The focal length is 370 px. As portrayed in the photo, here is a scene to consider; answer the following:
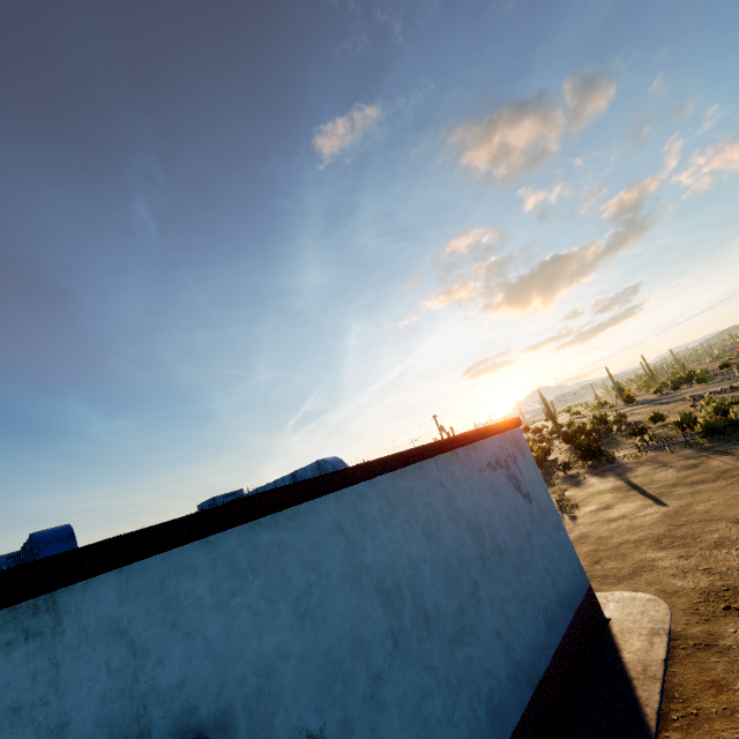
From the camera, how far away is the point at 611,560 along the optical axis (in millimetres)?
11773

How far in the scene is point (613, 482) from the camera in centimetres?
2172

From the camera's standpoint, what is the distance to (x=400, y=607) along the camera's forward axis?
4.99 metres

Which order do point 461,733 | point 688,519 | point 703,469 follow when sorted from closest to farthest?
point 461,733, point 688,519, point 703,469

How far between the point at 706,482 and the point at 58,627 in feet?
72.3

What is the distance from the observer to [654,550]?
37.3 feet

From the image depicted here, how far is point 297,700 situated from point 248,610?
1006 millimetres

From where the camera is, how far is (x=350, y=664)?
4215mm

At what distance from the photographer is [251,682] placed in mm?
3506

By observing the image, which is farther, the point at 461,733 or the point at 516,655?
the point at 516,655

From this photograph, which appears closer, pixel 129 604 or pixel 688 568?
pixel 129 604

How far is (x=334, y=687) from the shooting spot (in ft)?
13.1

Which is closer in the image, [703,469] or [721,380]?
[703,469]

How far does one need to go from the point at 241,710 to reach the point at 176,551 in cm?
154

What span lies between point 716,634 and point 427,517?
6355 millimetres

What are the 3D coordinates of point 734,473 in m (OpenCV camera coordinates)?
(15.79, 4.51, 15.96)

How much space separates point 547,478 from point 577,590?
78.7ft

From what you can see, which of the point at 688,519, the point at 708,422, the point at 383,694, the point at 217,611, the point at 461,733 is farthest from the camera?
the point at 708,422

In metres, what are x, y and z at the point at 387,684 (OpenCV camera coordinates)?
(0.21, 3.76, 4.41)

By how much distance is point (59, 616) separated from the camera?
2.86 metres

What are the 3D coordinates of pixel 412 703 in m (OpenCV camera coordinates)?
(0.53, 4.09, 4.52)

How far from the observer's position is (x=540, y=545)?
8.17 metres

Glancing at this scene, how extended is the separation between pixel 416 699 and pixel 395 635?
0.72 meters
